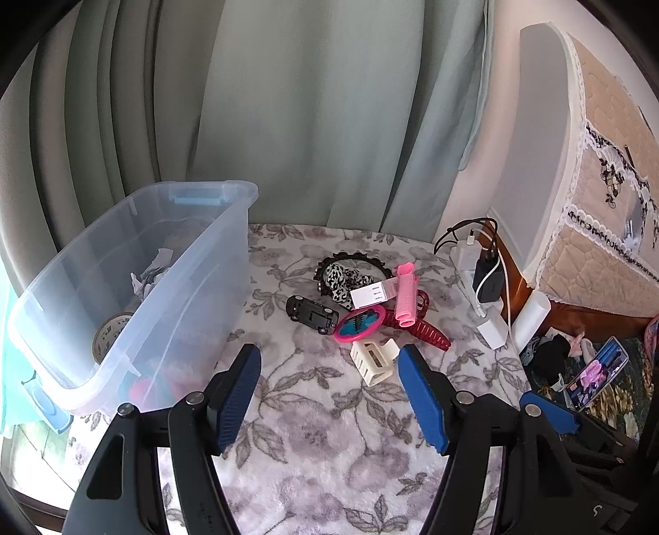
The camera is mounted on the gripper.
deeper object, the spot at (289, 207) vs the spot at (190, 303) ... the spot at (289, 207)
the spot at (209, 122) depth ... 34 cm
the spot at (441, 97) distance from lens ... 29 cm
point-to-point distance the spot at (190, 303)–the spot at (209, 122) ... 34 cm
